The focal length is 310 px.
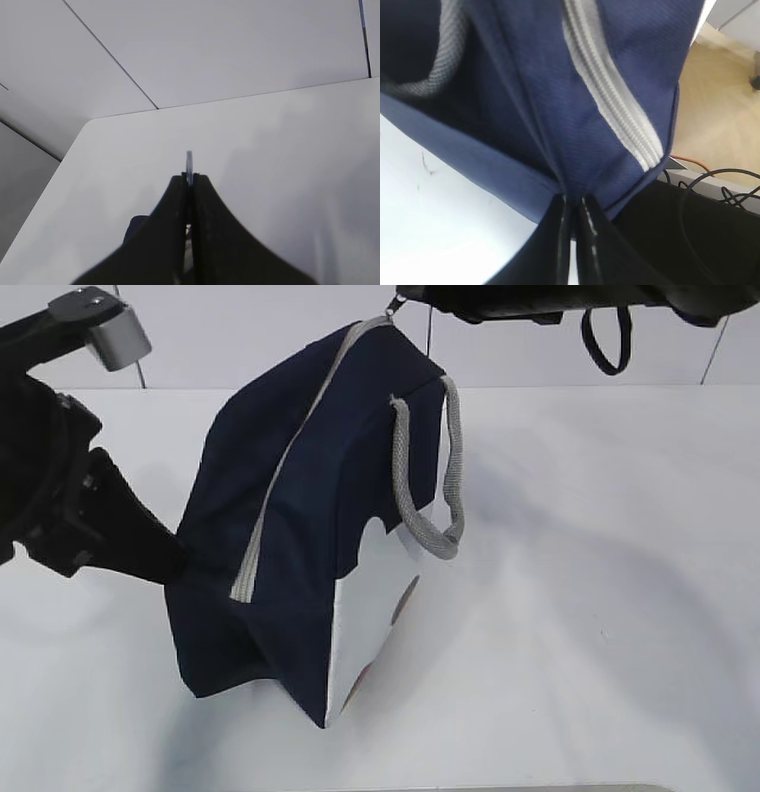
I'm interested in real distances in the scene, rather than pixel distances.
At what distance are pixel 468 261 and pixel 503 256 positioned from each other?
2.9cm

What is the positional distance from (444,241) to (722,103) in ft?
3.863

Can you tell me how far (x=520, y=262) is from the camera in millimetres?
74

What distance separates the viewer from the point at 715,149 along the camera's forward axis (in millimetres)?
1162

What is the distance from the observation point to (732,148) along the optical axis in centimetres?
117.9

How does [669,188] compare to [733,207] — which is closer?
[733,207]

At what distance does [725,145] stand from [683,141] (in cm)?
17.2

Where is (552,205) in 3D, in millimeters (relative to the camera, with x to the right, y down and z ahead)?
(-6, 21, 106)

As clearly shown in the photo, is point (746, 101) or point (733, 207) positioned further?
point (746, 101)

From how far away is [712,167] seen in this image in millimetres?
1148

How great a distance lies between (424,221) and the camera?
0.266 metres

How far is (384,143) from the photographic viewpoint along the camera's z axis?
0.268 meters

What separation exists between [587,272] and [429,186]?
0.731ft

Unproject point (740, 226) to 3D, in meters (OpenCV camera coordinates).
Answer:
(0.306, 0.151, 0.573)

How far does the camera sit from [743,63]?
4.081 feet

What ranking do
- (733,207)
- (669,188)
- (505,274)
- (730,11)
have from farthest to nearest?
(730,11), (669,188), (733,207), (505,274)

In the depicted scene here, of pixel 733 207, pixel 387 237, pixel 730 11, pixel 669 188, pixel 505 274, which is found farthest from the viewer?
pixel 730 11

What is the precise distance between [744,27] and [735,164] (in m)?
0.496

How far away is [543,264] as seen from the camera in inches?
2.88

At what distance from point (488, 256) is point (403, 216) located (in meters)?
0.077

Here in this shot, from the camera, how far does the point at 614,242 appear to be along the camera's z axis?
0.084m

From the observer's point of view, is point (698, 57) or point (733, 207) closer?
point (733, 207)

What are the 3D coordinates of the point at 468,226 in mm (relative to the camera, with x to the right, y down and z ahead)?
(-87, 72, 271)
